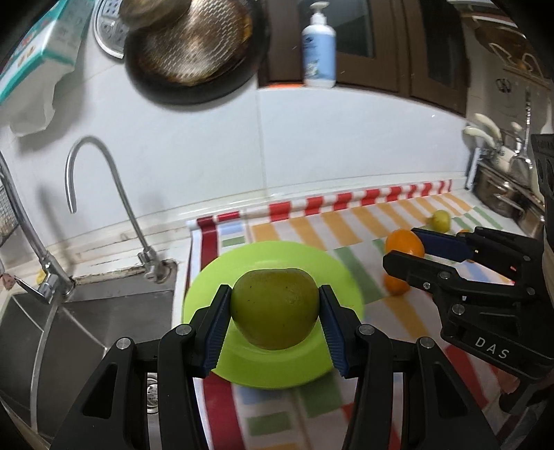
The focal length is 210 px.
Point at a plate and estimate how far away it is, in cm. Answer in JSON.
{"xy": [332, 266], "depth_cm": 28.8}
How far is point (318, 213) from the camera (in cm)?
42.7
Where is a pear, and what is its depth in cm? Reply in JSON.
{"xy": [275, 308], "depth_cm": 9.8}
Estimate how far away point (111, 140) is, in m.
0.260
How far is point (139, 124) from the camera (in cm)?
26.4
